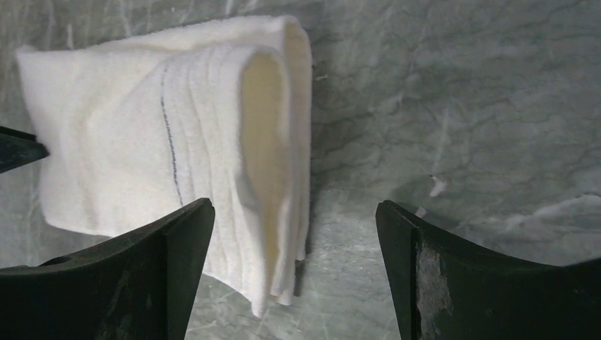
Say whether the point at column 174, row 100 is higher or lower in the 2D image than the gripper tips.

Higher.

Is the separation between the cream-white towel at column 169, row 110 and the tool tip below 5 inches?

Yes.

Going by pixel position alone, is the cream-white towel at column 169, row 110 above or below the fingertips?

Above.

